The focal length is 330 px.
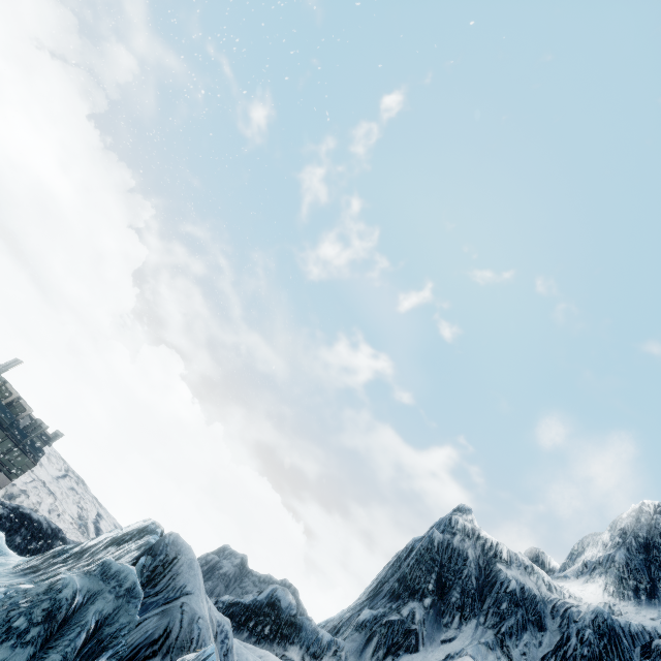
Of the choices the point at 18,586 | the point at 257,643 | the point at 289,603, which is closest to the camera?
the point at 18,586

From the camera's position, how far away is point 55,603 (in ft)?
13.5

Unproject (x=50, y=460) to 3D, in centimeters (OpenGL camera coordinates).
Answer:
(-3961, -1831, -4669)

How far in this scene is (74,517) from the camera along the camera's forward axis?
40688mm

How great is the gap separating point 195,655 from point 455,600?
1824 centimetres

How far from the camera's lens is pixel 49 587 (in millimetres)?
4246

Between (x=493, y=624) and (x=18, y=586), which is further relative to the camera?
(x=493, y=624)

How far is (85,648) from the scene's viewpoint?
420 centimetres

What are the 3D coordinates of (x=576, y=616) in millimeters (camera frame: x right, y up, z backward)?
(12566, -14568, -16859)

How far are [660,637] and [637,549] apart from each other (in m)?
8.37

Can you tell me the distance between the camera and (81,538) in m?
37.2

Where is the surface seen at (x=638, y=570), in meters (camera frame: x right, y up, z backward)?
(19.08, -14.86, -20.45)

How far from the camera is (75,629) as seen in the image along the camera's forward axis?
4.12m

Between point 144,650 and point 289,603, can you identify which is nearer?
point 144,650

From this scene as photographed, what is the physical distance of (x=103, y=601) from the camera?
469cm

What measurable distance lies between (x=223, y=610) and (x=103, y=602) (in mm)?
12453

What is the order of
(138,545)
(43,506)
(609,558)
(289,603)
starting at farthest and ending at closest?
(43,506) > (609,558) > (289,603) > (138,545)

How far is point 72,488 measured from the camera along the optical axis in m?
47.5

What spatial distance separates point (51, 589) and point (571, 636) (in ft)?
64.9

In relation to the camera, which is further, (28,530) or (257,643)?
(28,530)

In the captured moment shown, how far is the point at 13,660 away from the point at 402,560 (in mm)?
21835

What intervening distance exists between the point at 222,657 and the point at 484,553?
1910cm

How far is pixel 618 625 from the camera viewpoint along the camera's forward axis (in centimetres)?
1552
